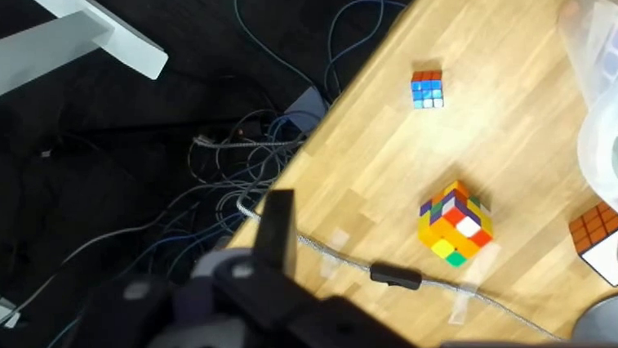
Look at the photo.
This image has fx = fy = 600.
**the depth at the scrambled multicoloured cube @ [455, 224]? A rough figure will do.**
About 2 feet.

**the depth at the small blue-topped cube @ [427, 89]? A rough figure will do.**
About 2 feet.

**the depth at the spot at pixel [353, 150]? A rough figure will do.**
About 2 feet.

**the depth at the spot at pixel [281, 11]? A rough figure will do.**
About 5 feet.

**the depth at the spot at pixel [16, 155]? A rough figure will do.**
About 6 feet.

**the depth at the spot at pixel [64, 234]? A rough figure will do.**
About 6 feet.

